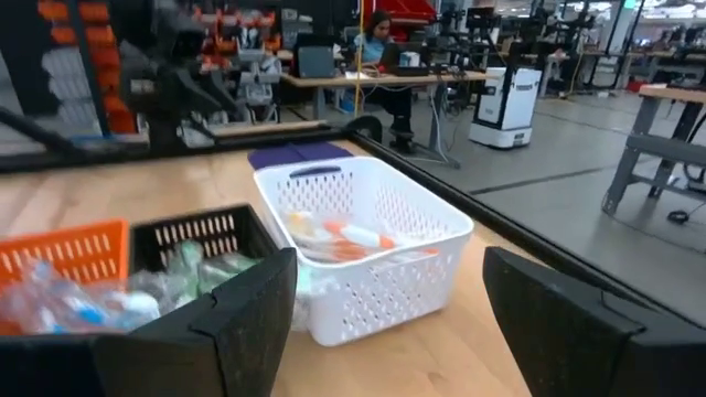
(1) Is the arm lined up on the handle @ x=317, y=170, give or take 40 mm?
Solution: nope
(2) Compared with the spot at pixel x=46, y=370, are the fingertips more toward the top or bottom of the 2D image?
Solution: top
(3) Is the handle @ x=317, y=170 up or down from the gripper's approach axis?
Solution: down
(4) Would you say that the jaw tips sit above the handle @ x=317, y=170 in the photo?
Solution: nope
